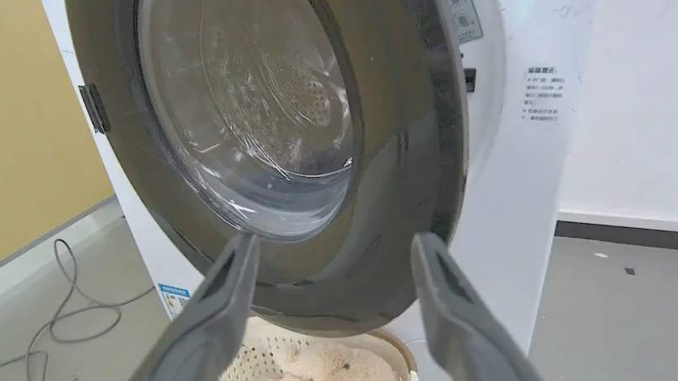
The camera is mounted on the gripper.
Comparing the point at x=634, y=38 with the point at x=2, y=95, the nearer to the camera is the point at x=634, y=38.
The real-world distance between the point at x=2, y=95 and the point at x=180, y=107 is approximately 0.762 metres.
In this photo, of the point at x=153, y=58 and the point at x=3, y=90, the one closer to the camera is the point at x=153, y=58.
The point at x=588, y=292 sits 0.789 metres from the camera.
